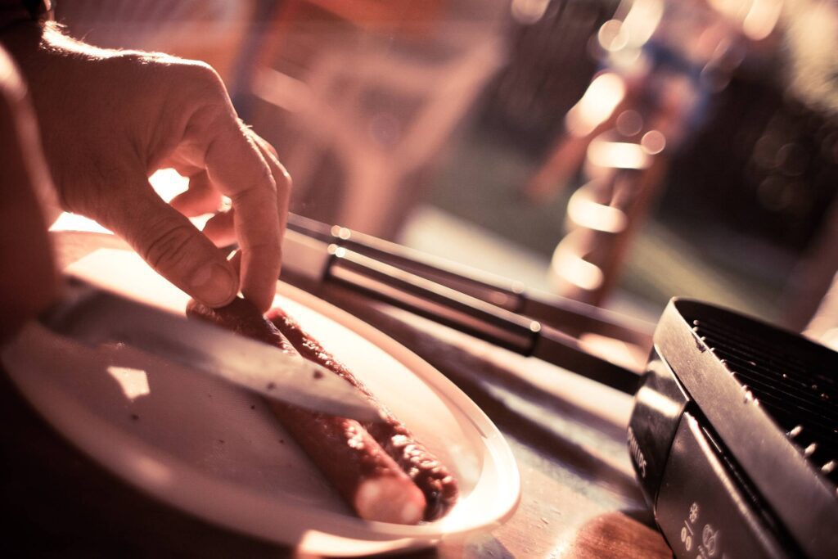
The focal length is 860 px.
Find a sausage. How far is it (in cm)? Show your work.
Position in the image: (330, 433)
Endpoints: (195, 301), (407, 522)
Size in the image = √((407 − 195)² + (522 − 301)²) = 306 px
Physical size ≈ 13.0 cm
Distance from the camera = focal length × physical size / size in the image = 860 × 13.0 / 306 = 36.5 cm
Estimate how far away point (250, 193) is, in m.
0.463
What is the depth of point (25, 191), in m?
0.286
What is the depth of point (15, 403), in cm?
34.2
